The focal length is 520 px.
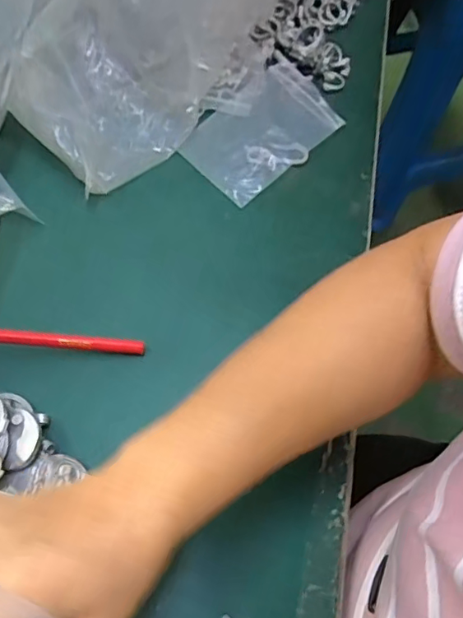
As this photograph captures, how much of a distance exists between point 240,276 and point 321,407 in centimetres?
18.0

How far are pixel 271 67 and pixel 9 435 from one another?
380mm

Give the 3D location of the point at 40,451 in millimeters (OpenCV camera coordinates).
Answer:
(-122, 94, 309)

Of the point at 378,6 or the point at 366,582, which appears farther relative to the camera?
the point at 378,6

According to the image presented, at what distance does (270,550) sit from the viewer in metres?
0.305

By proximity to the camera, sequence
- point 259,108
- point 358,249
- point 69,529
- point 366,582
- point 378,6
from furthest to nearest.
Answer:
point 378,6 → point 259,108 → point 358,249 → point 366,582 → point 69,529

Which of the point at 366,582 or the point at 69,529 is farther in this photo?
the point at 366,582

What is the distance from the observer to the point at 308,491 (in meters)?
0.324

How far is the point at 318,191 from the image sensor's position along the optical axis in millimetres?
457

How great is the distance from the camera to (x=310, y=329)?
0.260 meters

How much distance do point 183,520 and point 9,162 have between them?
34.3cm

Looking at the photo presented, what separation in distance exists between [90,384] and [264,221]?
0.187m

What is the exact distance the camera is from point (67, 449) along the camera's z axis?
0.343 m

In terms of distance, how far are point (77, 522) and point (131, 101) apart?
36.2 cm

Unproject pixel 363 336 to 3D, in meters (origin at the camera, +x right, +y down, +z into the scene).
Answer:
(0.061, 0.019, 0.253)

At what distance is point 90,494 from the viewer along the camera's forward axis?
0.217 metres

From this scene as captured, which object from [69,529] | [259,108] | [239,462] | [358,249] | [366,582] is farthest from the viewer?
[259,108]

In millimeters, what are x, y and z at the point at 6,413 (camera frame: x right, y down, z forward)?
(-142, 70, 311)

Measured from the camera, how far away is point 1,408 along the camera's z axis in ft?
1.022

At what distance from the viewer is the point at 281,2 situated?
0.556m

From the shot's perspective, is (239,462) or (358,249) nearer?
(239,462)

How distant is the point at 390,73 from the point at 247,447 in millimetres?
1349

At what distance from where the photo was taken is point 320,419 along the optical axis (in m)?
0.253
